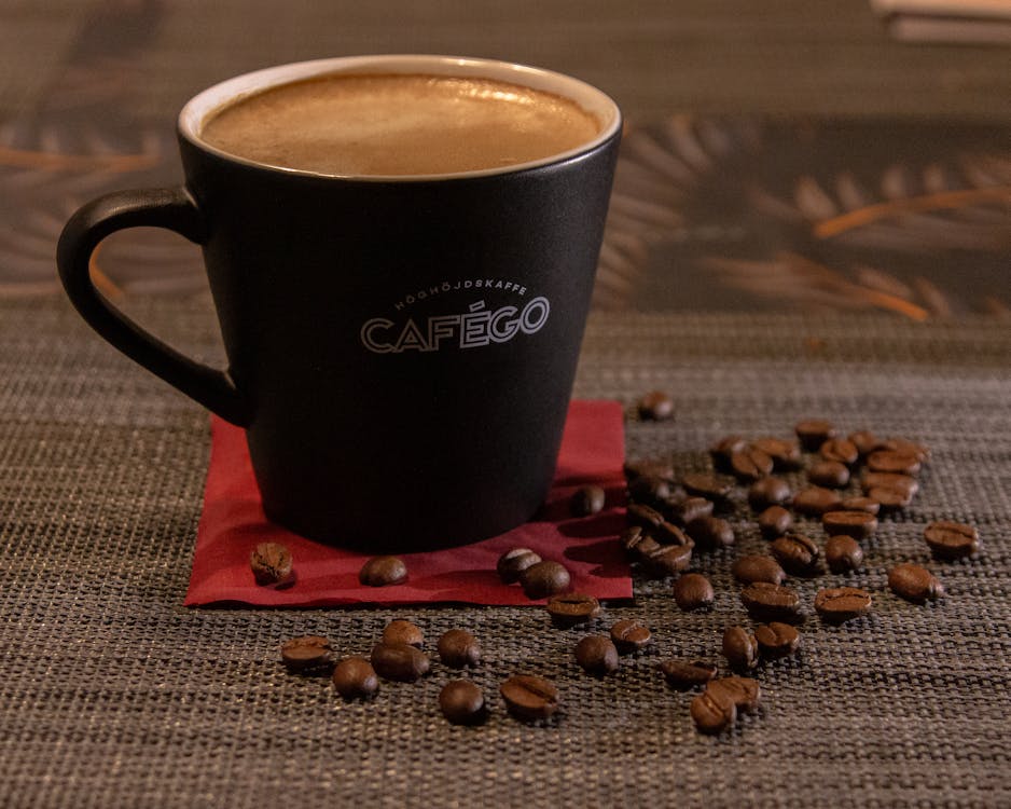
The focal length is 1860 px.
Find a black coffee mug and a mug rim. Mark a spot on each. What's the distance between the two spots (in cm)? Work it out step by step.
Black coffee mug: at (382, 319), depth ≈ 34.4 cm
Mug rim: at (400, 64), depth ≈ 39.7 cm
Difference across the image ≈ 5.7 cm
Depth difference = 39.7 - 34.4 = 5.3 cm
Total distance = √(difference across the image² + depth difference²) = √(5.7² + 5.3²) = 7.8 cm
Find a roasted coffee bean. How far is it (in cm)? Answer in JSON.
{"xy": [772, 602], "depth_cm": 35.4}
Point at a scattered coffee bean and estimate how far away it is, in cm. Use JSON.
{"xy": [842, 603], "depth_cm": 35.6}
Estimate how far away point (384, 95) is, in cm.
39.0
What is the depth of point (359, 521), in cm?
37.2
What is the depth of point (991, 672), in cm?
34.4
